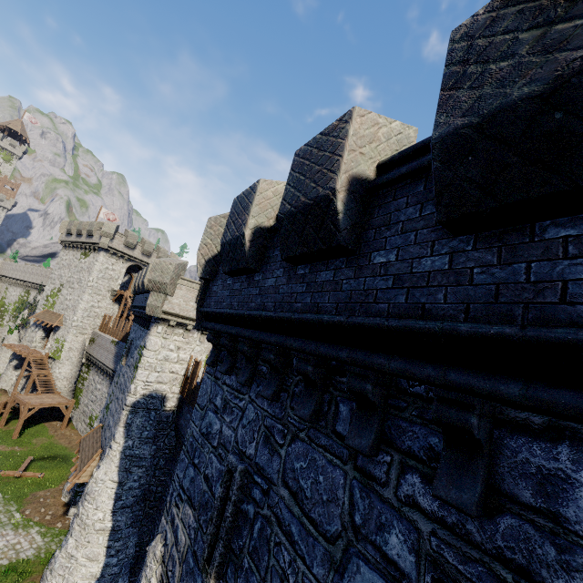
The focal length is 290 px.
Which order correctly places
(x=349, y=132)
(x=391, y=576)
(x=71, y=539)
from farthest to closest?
(x=71, y=539), (x=349, y=132), (x=391, y=576)

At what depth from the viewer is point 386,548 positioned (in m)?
2.68

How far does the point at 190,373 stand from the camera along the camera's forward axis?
16.3 metres

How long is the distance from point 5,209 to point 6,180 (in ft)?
25.6

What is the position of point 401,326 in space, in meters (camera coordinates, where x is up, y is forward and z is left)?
(-0.32, 2.63, -0.99)

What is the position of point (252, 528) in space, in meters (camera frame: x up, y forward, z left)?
(-3.47, 4.26, 0.57)

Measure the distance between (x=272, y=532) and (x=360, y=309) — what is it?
3278 mm

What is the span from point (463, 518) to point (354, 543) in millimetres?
1225

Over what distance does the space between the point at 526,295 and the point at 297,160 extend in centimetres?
358

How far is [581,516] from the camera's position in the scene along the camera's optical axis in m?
1.81

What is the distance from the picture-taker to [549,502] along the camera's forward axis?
1938 mm

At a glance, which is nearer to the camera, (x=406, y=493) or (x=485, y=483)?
(x=485, y=483)

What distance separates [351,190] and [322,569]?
13.9 feet

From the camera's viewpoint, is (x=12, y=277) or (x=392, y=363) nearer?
(x=392, y=363)

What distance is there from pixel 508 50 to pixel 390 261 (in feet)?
5.86

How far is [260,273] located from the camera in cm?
561

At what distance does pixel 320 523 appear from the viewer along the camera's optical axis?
3.35 m

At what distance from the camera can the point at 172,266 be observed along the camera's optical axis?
53.0ft

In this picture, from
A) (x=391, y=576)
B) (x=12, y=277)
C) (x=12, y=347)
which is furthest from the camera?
(x=12, y=277)

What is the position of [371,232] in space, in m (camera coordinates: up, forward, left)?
(0.69, 3.43, -0.94)

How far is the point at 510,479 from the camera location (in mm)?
2131

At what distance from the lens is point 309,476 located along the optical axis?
145 inches

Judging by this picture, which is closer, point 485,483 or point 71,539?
point 485,483
